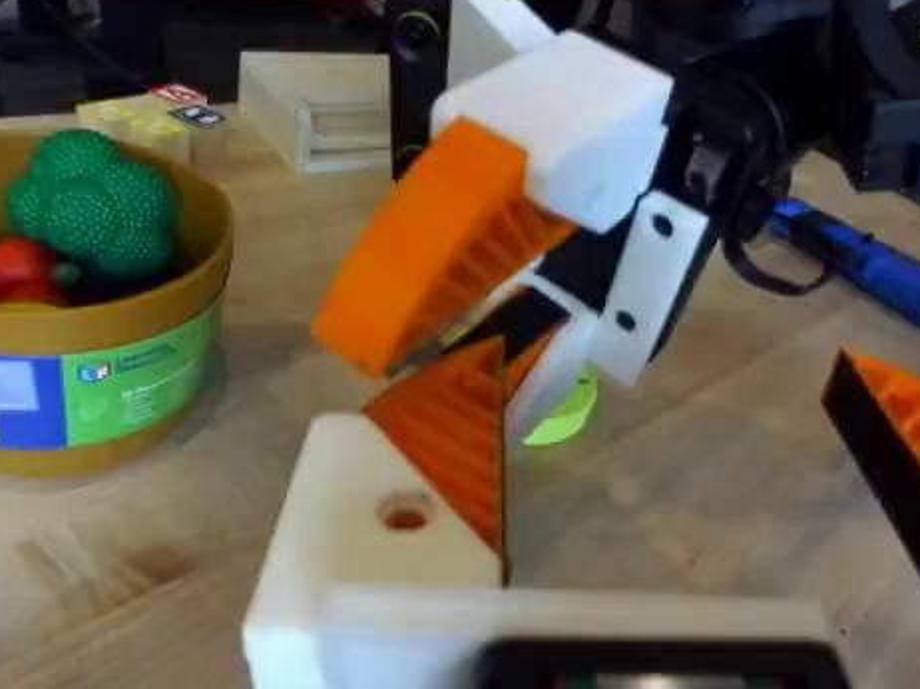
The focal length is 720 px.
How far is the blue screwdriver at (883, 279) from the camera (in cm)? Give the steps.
True size ≈ 4.6 cm
Opposite edges: (875, 297), (899, 251)
Size in the image = √((899 - 875)² + (297 - 251)²) = 52 px
Depth = focal length × true size / size in the image = 720 × 4.6 / 52 = 63.7 cm
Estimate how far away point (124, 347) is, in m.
0.27
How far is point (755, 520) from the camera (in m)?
0.40
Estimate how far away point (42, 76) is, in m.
2.65
